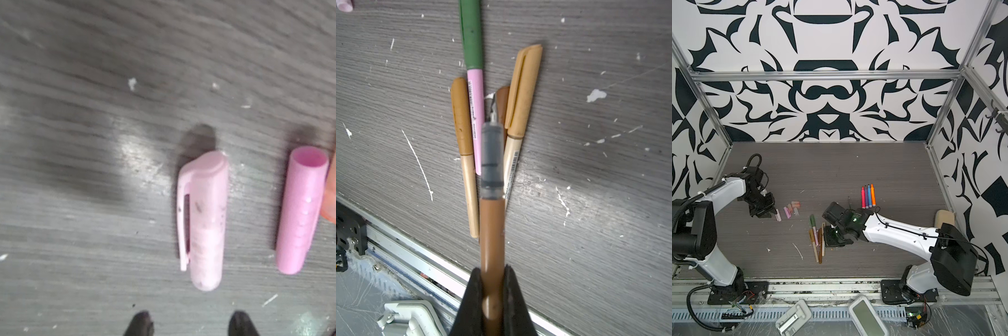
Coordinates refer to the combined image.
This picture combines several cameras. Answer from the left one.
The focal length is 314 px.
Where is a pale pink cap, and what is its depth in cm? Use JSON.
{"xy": [204, 220], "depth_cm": 10.8}
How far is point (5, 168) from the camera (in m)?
0.09
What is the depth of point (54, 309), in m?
0.13
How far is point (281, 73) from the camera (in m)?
0.10
